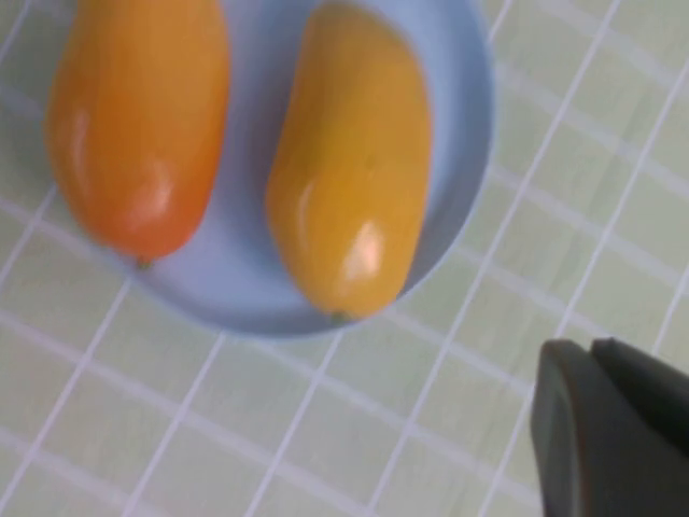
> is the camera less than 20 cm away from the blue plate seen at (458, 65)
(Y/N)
N
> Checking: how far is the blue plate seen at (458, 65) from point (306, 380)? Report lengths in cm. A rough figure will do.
17 cm
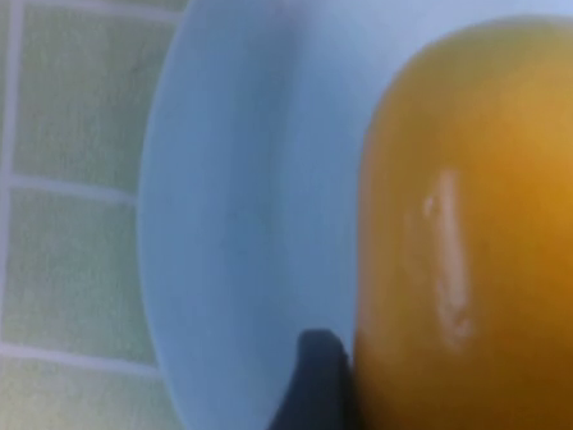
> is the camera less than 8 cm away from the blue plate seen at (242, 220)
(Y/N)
N
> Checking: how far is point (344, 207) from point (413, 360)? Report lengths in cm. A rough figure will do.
9 cm
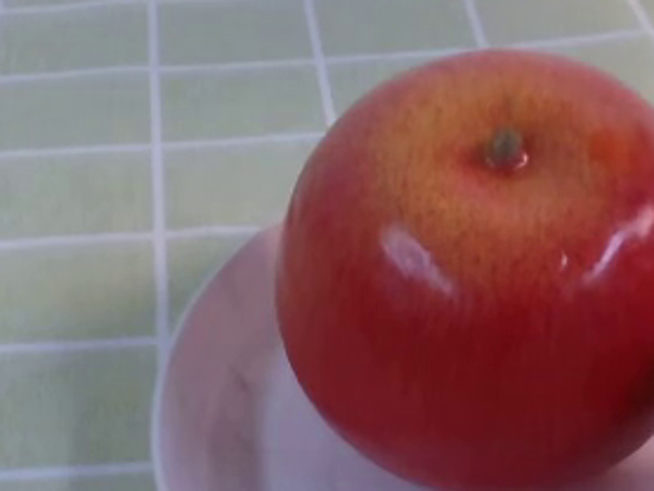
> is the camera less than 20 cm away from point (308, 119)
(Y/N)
N
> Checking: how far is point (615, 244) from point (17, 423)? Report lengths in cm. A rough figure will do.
14 cm
